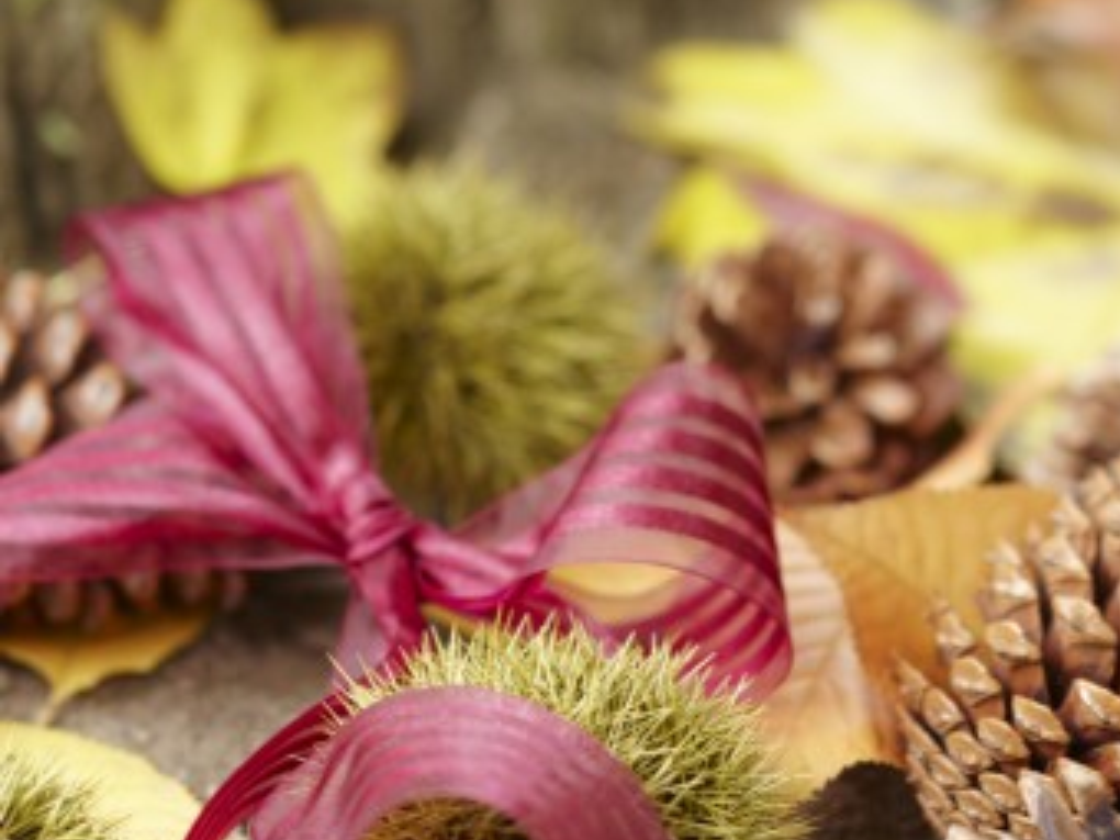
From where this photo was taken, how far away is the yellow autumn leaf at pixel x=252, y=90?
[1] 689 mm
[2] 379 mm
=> 1
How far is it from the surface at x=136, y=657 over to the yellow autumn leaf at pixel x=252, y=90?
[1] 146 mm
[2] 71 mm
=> 1
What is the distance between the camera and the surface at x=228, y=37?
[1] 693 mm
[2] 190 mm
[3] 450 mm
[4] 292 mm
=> 1
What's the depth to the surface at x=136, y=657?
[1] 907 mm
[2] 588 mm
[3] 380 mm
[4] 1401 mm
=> 2
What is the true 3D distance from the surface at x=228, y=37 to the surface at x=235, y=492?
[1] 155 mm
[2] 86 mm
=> 1
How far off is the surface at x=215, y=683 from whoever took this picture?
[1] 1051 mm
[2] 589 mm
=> 2
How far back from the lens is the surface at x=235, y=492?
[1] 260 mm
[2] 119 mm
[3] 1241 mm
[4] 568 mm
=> 4
